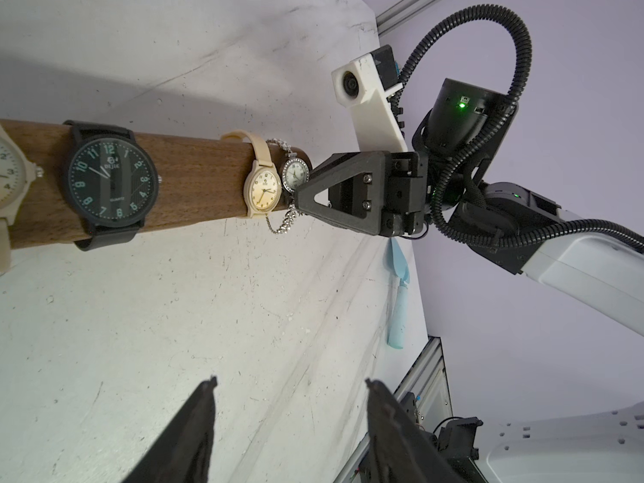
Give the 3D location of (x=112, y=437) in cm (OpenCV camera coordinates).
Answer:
(-14.5, 12.7, 19.0)

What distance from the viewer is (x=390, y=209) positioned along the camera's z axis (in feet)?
0.837

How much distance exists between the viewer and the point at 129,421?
0.655ft

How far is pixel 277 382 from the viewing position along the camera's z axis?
12.46 inches

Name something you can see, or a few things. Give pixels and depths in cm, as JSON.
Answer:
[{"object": "silver watch", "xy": [295, 174], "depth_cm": 23.2}, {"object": "small cream watch", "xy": [263, 189], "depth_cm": 20.6}]

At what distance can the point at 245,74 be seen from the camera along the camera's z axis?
32.0cm

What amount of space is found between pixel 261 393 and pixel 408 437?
0.258 meters

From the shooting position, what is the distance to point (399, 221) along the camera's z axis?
9.86 inches

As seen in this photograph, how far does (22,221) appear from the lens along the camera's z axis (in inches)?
4.01

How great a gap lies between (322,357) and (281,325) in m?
0.087

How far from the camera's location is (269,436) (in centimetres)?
30.0

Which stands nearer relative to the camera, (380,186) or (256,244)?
(380,186)

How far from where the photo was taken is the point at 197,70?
268mm

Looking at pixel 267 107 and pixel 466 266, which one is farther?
pixel 466 266

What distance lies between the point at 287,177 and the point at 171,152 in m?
0.091

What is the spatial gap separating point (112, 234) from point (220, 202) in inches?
2.73

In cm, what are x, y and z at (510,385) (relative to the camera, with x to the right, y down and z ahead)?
(41.4, 29.8, 69.4)

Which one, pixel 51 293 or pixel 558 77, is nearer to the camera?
pixel 51 293
